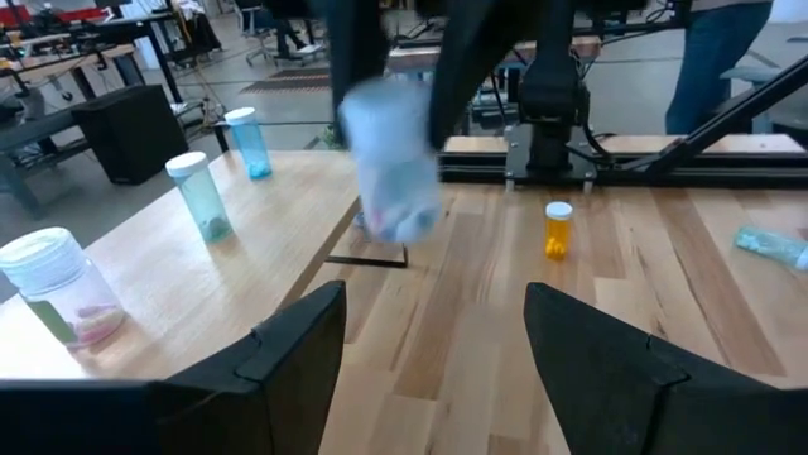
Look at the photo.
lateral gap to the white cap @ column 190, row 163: left by 6.3 inches
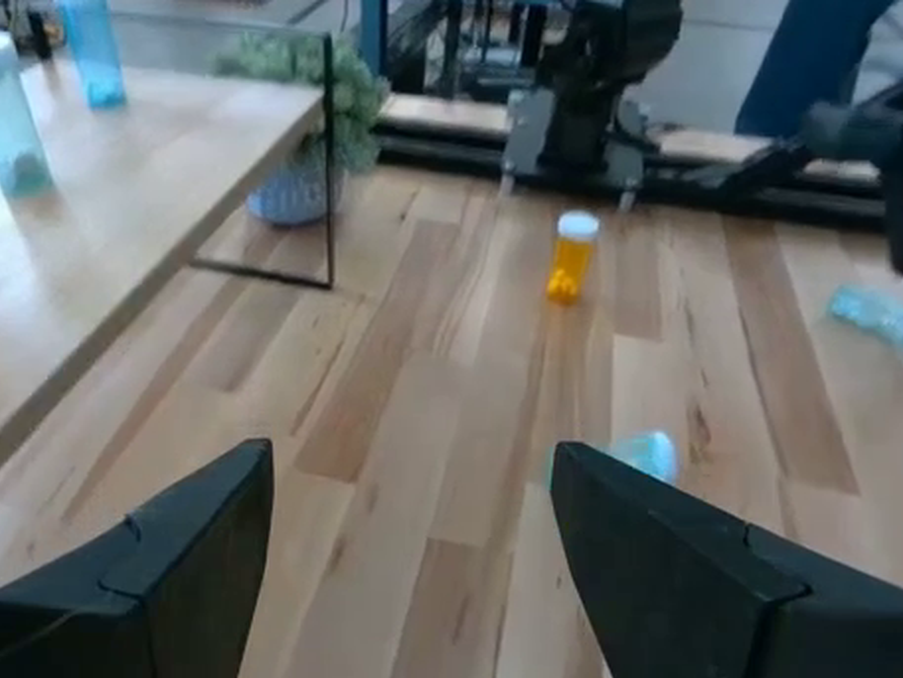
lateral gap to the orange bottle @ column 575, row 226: right by 5.1 inches
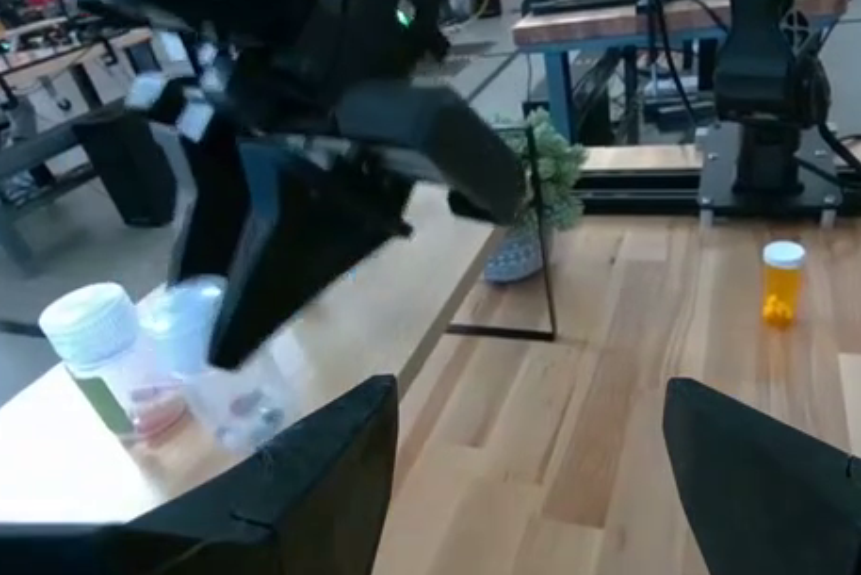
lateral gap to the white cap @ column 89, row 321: left by 6.4 inches
